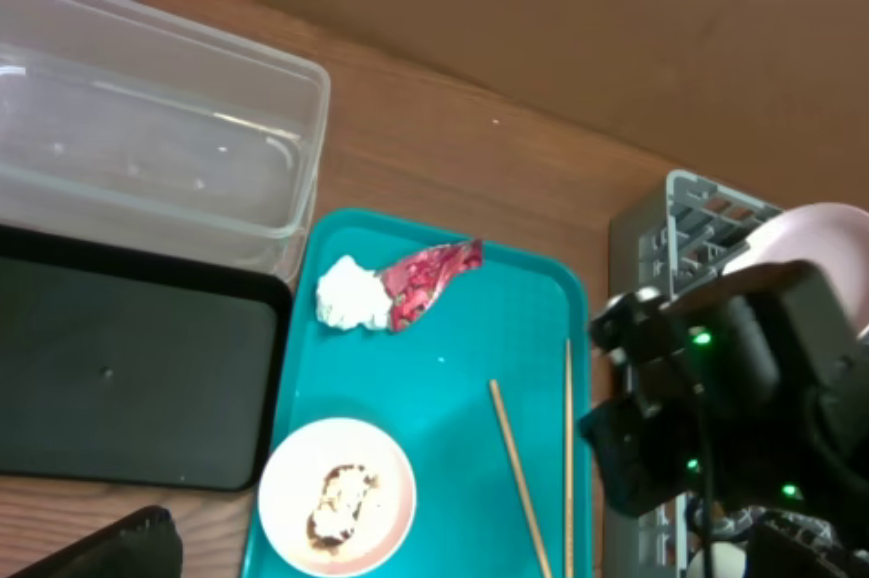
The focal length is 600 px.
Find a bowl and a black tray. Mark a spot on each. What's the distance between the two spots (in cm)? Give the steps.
Bowl: pixel (331, 443), depth ≈ 48.5 cm
Black tray: pixel (81, 354), depth ≈ 46.8 cm
Gap across the image ≈ 21.0 cm
Depth gap = 48.5 − 46.8 = 1.7 cm
Straight-line distance = √(gap across the image² + depth gap²) = √(21.0² + 1.7²) = 21.1 cm
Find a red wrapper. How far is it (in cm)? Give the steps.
Position in the image: (417, 276)
Opposite edges: (412, 255), (440, 291)
Size in pixels = √((440 − 412)² + (291 − 255)²) = 46 px
Actual size ≈ 4.3 cm
Distance = focal length × actual size / size in pixels = 600 × 4.3 / 46 = 56.1 cm
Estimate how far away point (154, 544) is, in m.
0.09
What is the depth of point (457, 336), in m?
0.60
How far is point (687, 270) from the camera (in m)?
0.70
